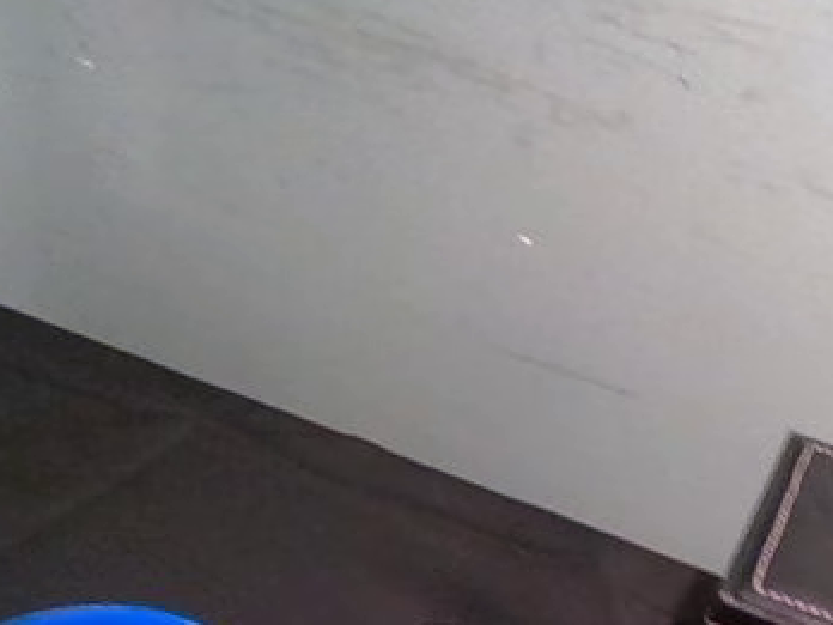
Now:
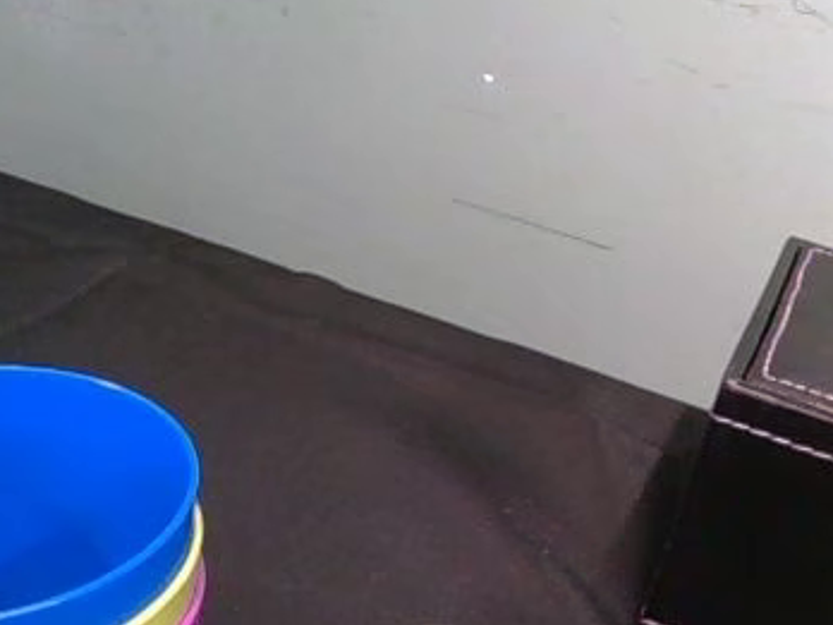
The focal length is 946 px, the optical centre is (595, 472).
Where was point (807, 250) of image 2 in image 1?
[807, 447]
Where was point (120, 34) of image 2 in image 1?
[194, 192]
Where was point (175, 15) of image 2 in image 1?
[244, 177]
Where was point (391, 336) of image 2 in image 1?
[426, 502]
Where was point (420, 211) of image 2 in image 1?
[459, 356]
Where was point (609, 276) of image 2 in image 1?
[634, 421]
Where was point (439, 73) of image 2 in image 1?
[481, 234]
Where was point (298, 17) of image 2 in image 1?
[354, 183]
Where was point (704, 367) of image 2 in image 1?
[725, 508]
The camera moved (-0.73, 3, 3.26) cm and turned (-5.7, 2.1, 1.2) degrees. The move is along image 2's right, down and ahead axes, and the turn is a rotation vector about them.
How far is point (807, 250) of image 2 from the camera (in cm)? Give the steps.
Match in image 1: (807, 447)
Lens distortion: small
With the camera's turn undone = (807, 447) rotated by (5.7, -2.1, -1.2) degrees = (771, 349)
Shift in y = 349 - 250 = 99 px
Pixels from centre = 349 - 472 = -123 px
Depth = (focal length × move down - pixels from centre × move ahead) / shift = (946 × 3 - (-123) × 3.26) / 99 = (2838 - (-400.98)) / 99 = 3238.98 / 99 = 32.7 cm
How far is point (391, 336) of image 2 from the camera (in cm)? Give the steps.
Match in image 1: (426, 502)
Lens distortion: small
With the camera's turn undone = (426, 502) rotated by (5.7, -2.1, -1.2) degrees = (389, 412)
Shift in y = 412 - 336 = 76 px
Pixels from centre = 412 - 472 = -60 px
Depth = (focal length × move down - pixels from centre × move ahead) / shift = (946 × 3 - (-60) × 3.26) / 76 = (2838 - (-195.6)) / 76 = 3033.6 / 76 = 39.9 cm
